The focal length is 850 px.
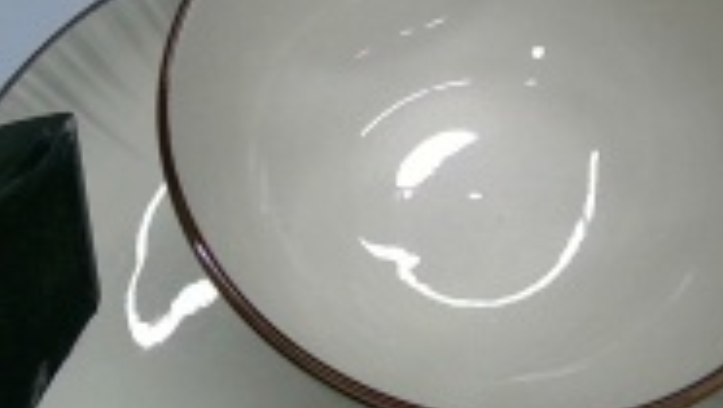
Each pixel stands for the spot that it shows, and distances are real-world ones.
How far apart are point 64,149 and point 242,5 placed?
3.11 inches

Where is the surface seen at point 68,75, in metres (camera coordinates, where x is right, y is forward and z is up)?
(-0.067, 0.201, 0.030)

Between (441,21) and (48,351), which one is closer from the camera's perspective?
(48,351)

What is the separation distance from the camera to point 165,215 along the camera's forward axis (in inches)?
8.16

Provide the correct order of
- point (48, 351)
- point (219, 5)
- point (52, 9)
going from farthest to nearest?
point (52, 9), point (219, 5), point (48, 351)

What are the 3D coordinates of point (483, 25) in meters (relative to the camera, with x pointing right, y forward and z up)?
(0.027, 0.184, 0.040)

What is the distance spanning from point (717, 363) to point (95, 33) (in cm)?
15.2

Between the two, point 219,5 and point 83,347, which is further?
point 83,347

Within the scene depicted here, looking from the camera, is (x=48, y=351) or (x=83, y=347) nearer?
(x=48, y=351)

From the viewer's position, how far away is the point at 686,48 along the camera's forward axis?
168 millimetres

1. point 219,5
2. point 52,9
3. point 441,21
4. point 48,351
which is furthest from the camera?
point 52,9

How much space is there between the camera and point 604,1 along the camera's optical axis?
0.576ft

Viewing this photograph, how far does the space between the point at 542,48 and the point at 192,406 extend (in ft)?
0.361

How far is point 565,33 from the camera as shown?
7.15 inches

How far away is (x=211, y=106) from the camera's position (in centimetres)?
15.7

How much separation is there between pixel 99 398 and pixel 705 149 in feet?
0.457

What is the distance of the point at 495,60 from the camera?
187mm

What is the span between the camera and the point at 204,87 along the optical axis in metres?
0.154

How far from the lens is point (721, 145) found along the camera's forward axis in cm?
16.2

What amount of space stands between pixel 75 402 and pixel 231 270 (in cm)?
7.1

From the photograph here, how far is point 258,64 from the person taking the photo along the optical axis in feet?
0.548

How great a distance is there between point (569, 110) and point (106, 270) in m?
0.112

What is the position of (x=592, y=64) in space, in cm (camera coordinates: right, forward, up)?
(5.1, 18.2, 3.1)
